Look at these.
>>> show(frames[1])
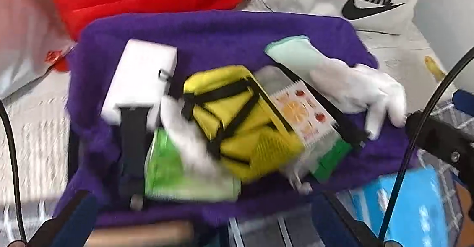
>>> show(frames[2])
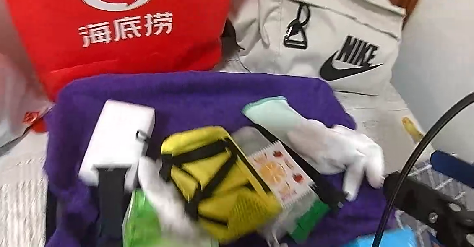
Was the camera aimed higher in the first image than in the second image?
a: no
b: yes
a
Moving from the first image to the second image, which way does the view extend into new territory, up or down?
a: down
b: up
b
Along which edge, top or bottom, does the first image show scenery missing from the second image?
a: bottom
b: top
a
